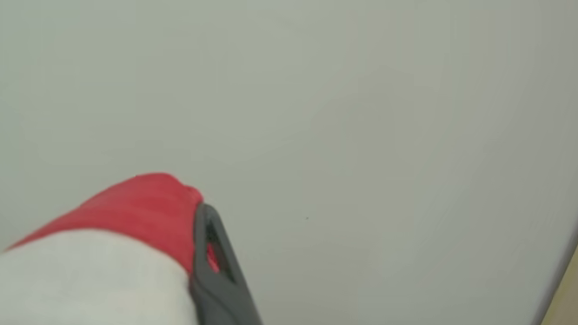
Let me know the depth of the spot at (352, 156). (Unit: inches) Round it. 29 in.
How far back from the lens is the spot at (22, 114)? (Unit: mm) 462 mm.
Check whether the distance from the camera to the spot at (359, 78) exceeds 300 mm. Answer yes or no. Yes.
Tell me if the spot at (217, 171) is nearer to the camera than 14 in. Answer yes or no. No.
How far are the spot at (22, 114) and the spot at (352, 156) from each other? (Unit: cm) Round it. 50 cm.
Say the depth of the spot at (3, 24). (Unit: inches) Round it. 17 in.
